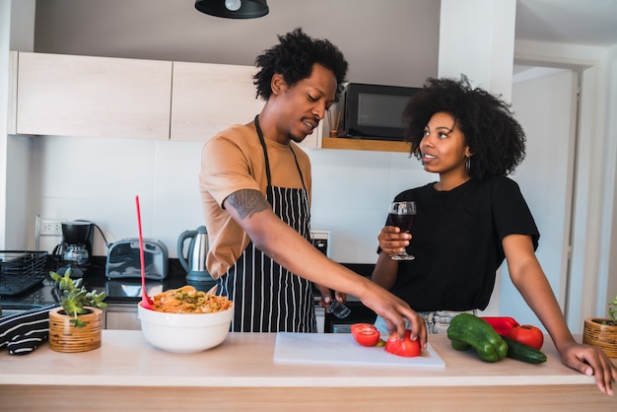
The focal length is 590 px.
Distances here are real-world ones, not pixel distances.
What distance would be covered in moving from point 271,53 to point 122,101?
1243mm

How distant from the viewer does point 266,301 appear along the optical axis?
73.7 inches

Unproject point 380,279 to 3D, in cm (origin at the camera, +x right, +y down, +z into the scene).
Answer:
(25, 25, 202)

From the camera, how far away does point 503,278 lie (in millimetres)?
4418

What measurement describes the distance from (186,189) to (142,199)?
253 mm

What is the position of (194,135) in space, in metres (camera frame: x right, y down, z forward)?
(-0.57, -0.35, 2.91)

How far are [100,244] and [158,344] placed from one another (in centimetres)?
210

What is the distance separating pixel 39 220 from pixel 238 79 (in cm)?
137

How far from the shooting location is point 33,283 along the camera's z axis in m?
2.79

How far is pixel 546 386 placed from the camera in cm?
146

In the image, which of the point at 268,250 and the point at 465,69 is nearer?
the point at 268,250

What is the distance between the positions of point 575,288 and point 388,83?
1756 mm

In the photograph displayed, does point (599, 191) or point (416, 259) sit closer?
point (416, 259)

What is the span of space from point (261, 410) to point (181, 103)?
189 cm

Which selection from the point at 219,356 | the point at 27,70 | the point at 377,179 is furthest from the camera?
the point at 377,179

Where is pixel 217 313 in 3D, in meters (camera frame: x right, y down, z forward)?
(-0.21, 0.25, 1.34)

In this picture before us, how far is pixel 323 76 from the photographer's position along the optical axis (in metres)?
1.81

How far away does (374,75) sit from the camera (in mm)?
3424

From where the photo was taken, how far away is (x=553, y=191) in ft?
12.7

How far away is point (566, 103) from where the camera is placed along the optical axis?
148 inches

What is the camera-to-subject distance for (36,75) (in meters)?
2.85

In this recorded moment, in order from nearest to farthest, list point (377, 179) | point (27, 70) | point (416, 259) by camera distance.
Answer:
point (416, 259) < point (27, 70) < point (377, 179)

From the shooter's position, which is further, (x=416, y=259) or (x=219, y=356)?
(x=416, y=259)
